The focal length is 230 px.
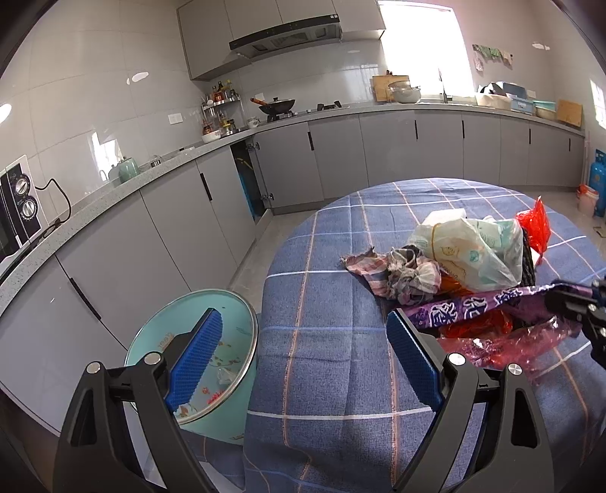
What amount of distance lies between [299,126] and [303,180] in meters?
0.433

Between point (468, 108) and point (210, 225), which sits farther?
point (468, 108)

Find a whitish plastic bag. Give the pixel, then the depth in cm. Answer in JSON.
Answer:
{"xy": [466, 250], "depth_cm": 17.2}

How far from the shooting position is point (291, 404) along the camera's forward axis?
0.158 meters

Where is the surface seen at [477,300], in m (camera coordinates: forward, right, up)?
(0.155, 0.148, -0.043)

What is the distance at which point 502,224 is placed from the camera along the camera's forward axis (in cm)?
15.0

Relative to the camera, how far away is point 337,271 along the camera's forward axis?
11.48 inches

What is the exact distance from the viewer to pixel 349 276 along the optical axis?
28.0cm

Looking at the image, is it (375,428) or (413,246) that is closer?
(375,428)

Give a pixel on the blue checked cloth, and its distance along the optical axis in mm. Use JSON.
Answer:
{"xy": [330, 341], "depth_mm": 203}

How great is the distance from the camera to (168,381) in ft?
0.196

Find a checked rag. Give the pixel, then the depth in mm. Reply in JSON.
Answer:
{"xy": [402, 271], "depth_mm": 213}

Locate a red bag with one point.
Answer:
[536, 226]

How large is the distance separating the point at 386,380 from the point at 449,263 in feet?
0.415

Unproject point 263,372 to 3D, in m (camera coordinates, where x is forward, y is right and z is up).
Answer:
(0.190, -0.037, -0.112)

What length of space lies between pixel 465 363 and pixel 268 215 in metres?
1.924

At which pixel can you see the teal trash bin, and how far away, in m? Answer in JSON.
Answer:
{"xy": [152, 338], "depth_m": 0.300}

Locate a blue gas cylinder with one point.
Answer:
[600,182]

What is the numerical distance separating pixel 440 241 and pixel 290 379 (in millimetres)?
193

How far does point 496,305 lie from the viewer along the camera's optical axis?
0.453 ft

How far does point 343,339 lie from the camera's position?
20.3 centimetres

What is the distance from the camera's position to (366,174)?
67.44 inches

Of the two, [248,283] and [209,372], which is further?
[248,283]
